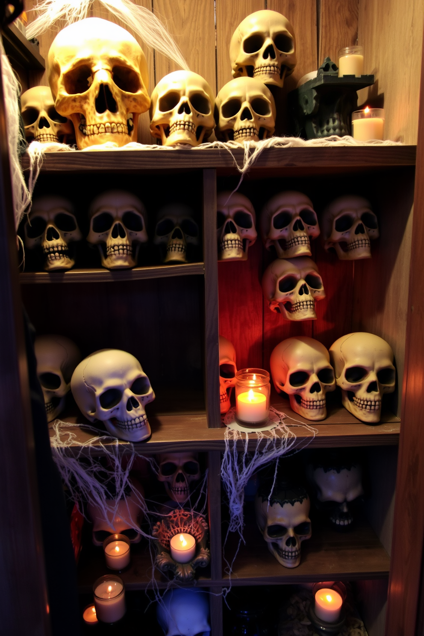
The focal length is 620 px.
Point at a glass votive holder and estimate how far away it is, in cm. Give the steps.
Pixel: (252, 396)
Edge pixels: (252, 369), (252, 423)
Span in pixels = 423 − 369 = 54 px
Actual span ≈ 9.7 cm
Distance from the camera = focal length × actual span / span in pixels = 620 × 9.7 / 54 = 111.4 cm
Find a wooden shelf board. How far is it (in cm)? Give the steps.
Pixel: (112, 274)
Edge pixels: (19, 279), (203, 269)
Span in pixels = √((203 − 19)² + (279 − 269)²) = 184 px
Actual span ≈ 31.3 cm
Distance from the camera = focal length × actual span / span in pixels = 620 × 31.3 / 184 = 105.5 cm
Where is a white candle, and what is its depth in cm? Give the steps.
Pixel: (110, 599)
Edge pixels: (109, 622), (110, 577)
Span in pixels = √((110 − 109)² + (622 − 577)²) = 45 px
Actual span ≈ 8.1 cm
Distance from the camera = focal length × actual span / span in pixels = 620 × 8.1 / 45 = 111.6 cm
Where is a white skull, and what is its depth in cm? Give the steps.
Pixel: (98, 81)
Edge pixels: (84, 19), (115, 145)
Span in pixels = √((115 − 84)² + (145 − 19)²) = 130 px
Actual span ≈ 22.0 cm
Distance from the camera = focal length × actual span / span in pixels = 620 × 22.0 / 130 = 104.9 cm
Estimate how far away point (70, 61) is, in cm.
103.3
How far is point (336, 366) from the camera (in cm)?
117.2
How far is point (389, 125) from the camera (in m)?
1.11
